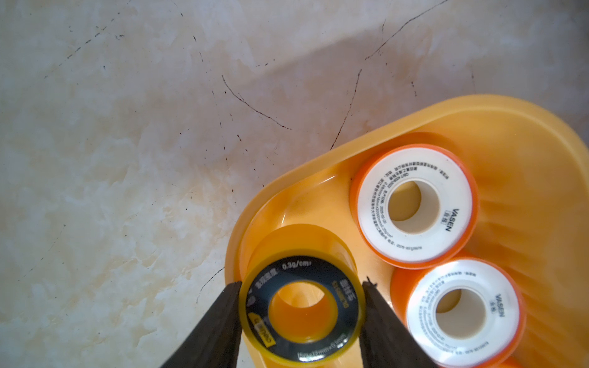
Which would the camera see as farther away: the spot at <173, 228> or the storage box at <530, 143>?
My answer is the spot at <173, 228>.
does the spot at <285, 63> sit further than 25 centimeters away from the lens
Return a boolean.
false
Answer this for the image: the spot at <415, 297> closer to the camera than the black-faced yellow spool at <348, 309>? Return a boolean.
false
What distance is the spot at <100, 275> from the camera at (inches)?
7.0 inches from the camera.
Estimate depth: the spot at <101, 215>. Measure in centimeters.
The camera is 17.0 centimeters from the spot at <101, 215>.
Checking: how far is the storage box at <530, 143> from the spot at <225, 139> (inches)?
Approximately 6.8 inches.
